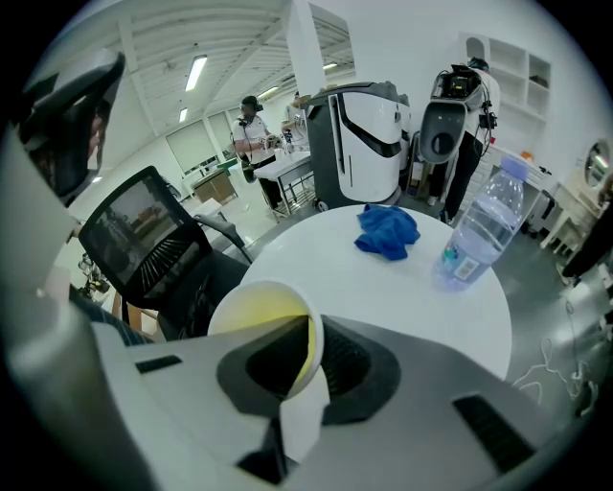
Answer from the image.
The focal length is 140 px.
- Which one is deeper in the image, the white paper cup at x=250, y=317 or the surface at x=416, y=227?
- the surface at x=416, y=227
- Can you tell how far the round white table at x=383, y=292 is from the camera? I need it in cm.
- approximately 19.4 centimetres
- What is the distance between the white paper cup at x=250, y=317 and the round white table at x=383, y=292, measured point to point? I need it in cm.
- approximately 17.8 centimetres
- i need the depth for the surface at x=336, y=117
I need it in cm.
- approximately 74.3 centimetres
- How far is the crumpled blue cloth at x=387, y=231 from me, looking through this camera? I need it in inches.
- approximately 8.7 inches
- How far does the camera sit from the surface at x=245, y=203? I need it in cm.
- approximately 266.5 centimetres
